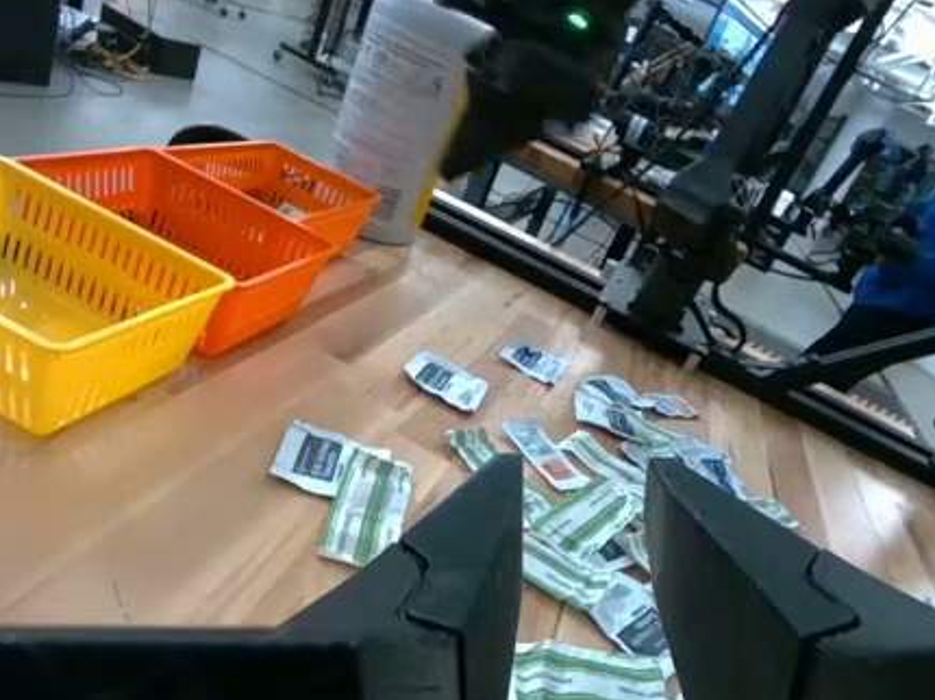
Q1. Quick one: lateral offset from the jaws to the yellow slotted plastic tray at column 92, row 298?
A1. 245 mm to the left, roughly.

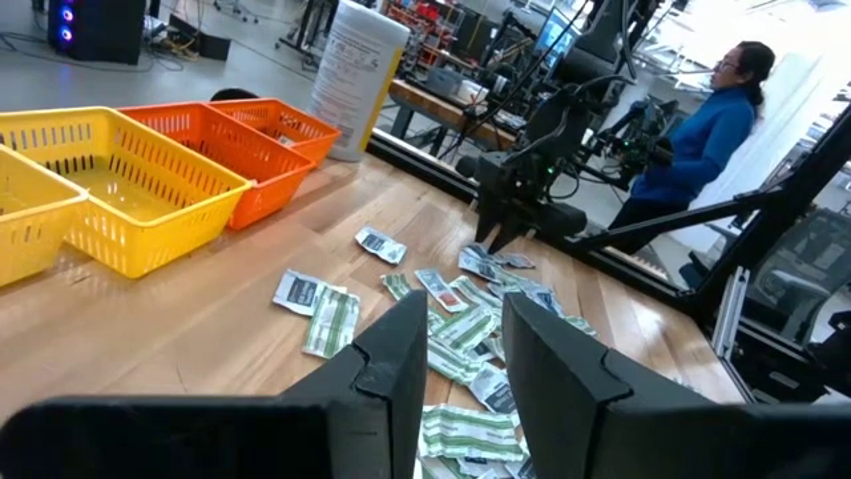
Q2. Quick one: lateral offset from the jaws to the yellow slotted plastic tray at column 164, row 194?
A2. 245 mm to the left, roughly.

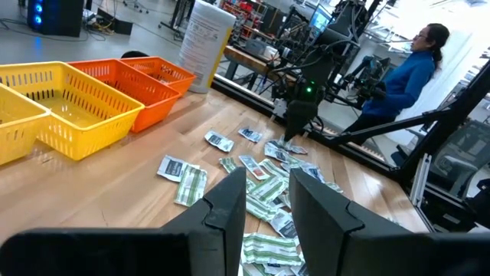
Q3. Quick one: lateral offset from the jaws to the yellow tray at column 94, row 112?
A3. 245 mm to the left, roughly.

